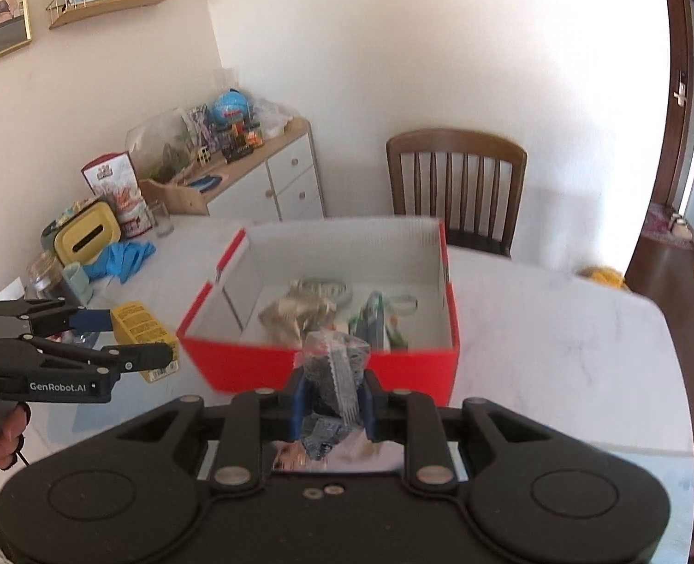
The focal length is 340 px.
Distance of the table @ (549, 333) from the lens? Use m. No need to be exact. 0.39m
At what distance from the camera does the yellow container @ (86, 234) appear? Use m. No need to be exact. 0.64m
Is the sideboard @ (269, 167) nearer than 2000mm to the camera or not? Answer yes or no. yes
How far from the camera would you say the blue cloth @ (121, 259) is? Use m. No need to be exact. 0.63m
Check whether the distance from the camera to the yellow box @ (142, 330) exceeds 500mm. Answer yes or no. no
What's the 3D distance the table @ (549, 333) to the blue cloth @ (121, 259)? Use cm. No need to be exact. 80cm
